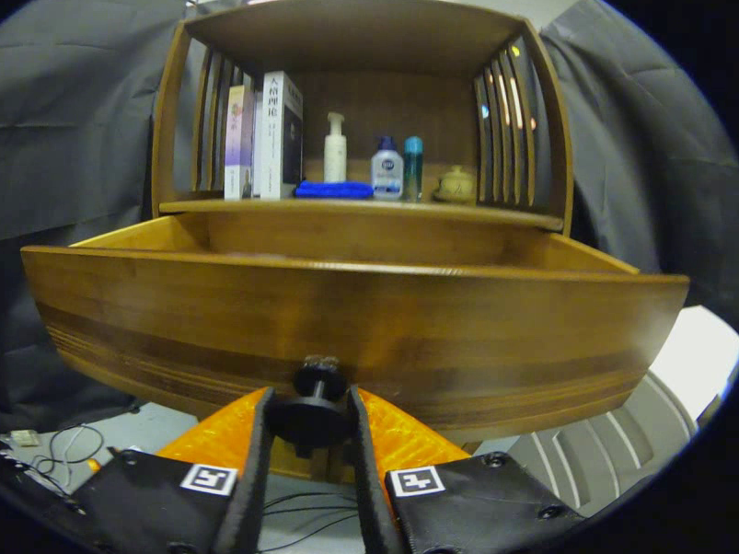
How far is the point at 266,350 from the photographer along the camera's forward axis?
143 millimetres

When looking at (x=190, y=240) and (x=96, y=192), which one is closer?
(x=190, y=240)

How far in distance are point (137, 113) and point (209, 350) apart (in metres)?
1.082

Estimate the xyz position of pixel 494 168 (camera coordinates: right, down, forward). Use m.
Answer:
(0.255, -0.239, 0.526)

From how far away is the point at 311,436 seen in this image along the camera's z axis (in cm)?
11.2

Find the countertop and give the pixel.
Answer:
(507,214)

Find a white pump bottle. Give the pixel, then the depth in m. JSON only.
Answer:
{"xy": [334, 148], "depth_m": 0.526}

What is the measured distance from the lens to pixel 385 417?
0.365 ft

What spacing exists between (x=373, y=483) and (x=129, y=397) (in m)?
1.263

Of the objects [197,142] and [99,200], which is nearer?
[197,142]

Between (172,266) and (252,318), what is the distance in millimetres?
51

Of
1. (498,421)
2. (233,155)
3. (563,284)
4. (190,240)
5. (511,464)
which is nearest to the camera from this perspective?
(511,464)

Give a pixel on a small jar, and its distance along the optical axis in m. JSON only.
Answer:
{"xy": [456, 186], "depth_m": 0.540}

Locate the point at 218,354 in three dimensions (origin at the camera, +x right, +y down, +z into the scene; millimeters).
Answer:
(-81, 50, 145)

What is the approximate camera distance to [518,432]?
16.9 cm

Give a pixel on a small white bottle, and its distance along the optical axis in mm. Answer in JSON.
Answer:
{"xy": [386, 168], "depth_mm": 528}

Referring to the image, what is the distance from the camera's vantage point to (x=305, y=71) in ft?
1.785

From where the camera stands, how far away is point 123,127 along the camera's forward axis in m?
0.616

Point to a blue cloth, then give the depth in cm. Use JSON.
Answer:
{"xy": [334, 191], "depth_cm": 49.5}

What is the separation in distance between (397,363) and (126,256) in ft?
0.523

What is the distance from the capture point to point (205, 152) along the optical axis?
45.1 cm

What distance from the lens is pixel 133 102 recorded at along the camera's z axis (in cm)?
61.6

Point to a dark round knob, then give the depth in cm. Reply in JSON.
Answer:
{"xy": [314, 414], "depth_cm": 11.1}
